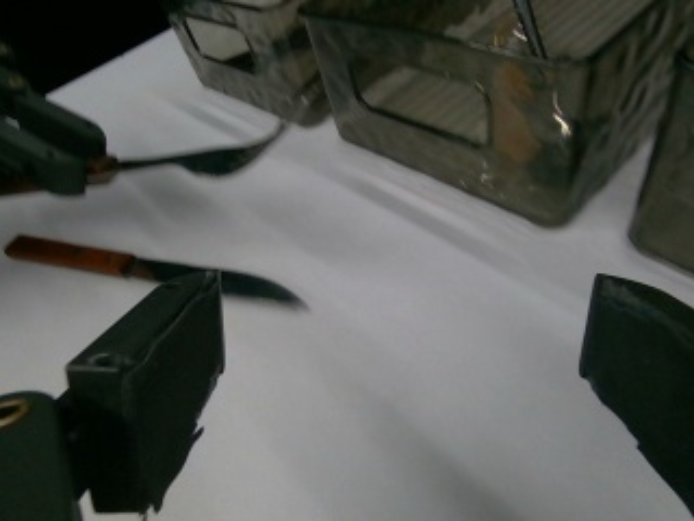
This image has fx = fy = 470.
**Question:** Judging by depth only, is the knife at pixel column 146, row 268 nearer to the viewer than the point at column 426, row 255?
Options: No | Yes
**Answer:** No

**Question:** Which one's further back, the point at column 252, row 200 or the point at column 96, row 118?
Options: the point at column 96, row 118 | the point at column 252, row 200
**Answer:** the point at column 96, row 118

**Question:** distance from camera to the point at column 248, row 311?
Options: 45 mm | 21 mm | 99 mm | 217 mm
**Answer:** 217 mm

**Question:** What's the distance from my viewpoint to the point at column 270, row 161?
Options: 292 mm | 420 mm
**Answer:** 292 mm

